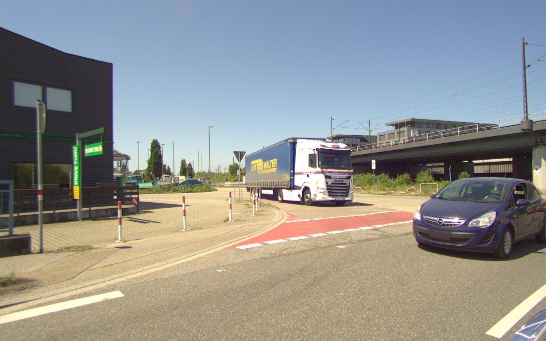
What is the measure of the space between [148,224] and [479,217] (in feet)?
31.9

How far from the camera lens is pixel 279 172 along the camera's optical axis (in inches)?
898

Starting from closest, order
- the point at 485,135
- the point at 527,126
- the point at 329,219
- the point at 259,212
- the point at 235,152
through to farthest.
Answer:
the point at 329,219 → the point at 259,212 → the point at 235,152 → the point at 527,126 → the point at 485,135

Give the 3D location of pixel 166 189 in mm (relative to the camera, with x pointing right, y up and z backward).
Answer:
(-14615, -2502, -44106)

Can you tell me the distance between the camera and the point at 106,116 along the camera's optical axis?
53.9 ft

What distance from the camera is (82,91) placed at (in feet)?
51.0

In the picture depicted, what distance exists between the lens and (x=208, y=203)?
743 inches

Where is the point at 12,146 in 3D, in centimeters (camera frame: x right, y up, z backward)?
(-1102, 97, -1349)

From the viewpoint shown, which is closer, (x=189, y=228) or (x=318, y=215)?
(x=189, y=228)

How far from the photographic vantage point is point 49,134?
1452 centimetres

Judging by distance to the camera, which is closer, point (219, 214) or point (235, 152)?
point (219, 214)

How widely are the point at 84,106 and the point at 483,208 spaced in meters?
16.6

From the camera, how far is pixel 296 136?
20902 mm

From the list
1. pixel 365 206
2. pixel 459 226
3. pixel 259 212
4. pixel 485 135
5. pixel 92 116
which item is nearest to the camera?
pixel 459 226

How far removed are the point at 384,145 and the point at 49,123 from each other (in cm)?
5248

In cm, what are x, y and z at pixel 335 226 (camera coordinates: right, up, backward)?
(179, -156, -937)

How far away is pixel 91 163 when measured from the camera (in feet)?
52.0

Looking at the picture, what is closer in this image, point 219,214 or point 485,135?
point 219,214

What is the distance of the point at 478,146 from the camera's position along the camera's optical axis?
40954mm

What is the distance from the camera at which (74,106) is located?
1535cm

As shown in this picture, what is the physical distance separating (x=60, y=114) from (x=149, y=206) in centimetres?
625

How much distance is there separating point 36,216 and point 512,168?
7963 centimetres

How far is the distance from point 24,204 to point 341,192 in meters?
14.4
